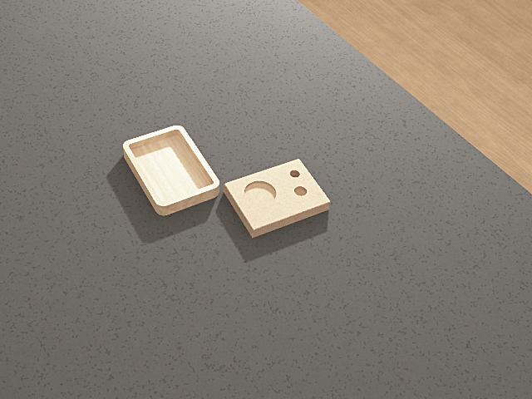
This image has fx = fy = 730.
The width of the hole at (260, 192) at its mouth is 3 centimeters.
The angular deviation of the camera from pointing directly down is 40 deg.
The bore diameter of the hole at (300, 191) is 1 centimeter.
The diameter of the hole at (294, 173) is 1 centimeter.
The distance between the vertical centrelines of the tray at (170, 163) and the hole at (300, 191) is 12 centimeters.
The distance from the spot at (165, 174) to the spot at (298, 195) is 12 centimeters.
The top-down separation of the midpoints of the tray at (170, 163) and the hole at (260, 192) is 9 centimeters.
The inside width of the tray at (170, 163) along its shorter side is 5 centimeters.
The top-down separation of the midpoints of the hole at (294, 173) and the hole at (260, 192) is 4 centimeters.
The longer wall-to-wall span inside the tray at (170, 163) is 8 centimeters.
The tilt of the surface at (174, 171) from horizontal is 0 deg.
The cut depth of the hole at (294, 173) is 1 centimeter.
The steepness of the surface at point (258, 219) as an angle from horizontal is 0 deg.
